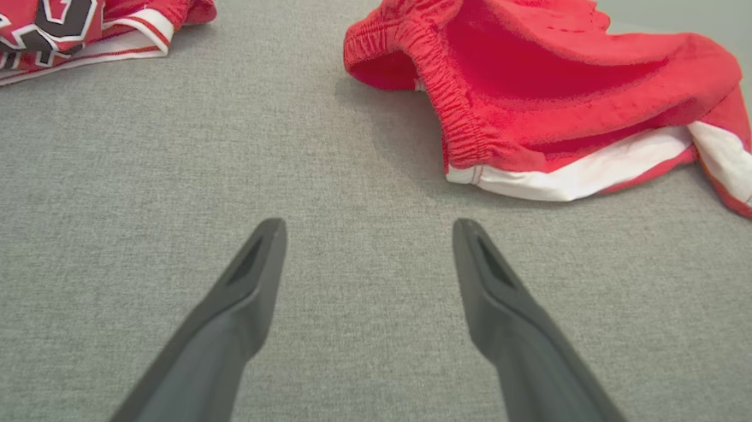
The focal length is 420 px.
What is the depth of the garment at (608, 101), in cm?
27.8
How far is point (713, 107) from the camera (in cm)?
26.4
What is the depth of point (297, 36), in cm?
31.8
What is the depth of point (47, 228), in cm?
18.3
